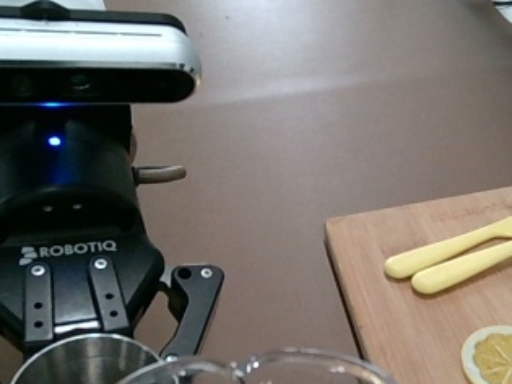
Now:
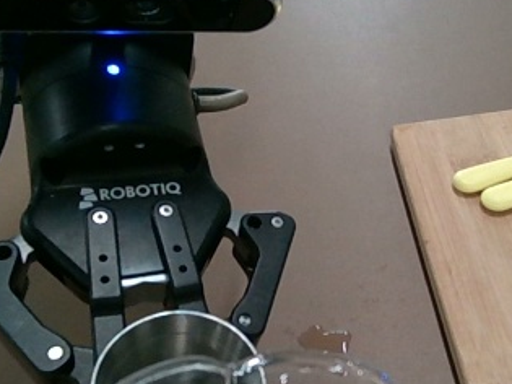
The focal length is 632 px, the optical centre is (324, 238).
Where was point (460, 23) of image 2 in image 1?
[387, 125]
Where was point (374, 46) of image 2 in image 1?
[307, 148]
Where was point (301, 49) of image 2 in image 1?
[237, 154]
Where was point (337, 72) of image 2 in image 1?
[272, 173]
